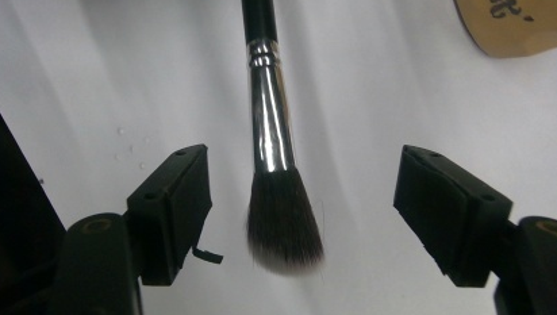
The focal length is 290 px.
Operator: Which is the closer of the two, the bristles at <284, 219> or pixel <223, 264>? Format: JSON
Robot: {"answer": "bristles at <284, 219>"}
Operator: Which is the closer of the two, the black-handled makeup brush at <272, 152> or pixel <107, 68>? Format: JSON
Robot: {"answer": "black-handled makeup brush at <272, 152>"}
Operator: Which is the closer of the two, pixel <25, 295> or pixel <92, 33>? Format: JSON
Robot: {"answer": "pixel <92, 33>"}
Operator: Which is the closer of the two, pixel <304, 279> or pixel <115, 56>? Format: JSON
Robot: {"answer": "pixel <115, 56>"}
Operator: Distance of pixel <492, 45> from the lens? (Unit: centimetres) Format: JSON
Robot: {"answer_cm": 15}
